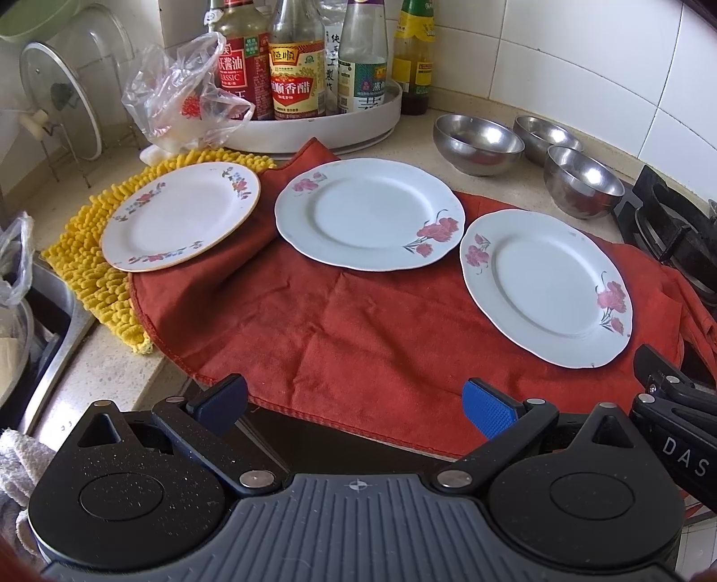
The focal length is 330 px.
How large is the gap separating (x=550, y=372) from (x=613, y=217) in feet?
1.033

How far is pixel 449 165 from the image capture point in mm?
395

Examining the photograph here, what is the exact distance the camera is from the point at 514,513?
0.046 m

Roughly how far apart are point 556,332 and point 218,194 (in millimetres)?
340

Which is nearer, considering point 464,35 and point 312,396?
point 312,396

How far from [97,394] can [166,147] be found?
293 mm

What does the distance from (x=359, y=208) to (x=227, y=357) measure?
0.185 metres

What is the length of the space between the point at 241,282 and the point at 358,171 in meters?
0.182

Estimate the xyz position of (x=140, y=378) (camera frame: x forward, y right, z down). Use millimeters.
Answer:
(206, -160, 57)

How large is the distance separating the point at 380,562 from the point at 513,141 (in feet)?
1.481

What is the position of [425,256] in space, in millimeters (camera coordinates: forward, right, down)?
(262, 55, -36)

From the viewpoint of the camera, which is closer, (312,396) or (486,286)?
(312,396)

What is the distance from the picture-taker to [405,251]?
0.876ft

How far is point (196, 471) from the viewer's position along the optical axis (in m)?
0.058

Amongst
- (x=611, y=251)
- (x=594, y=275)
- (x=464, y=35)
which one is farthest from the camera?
(x=464, y=35)

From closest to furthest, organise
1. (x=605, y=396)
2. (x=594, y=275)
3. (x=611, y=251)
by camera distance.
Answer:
(x=605, y=396) < (x=594, y=275) < (x=611, y=251)

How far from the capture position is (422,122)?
0.486 meters

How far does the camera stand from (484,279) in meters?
0.251

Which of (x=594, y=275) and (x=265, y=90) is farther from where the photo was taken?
(x=265, y=90)

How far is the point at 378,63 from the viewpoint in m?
0.325

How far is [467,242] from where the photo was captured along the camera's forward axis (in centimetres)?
27.3

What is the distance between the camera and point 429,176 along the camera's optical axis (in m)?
0.338

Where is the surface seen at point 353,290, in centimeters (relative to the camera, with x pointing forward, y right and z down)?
(25.7, -0.2, -0.8)
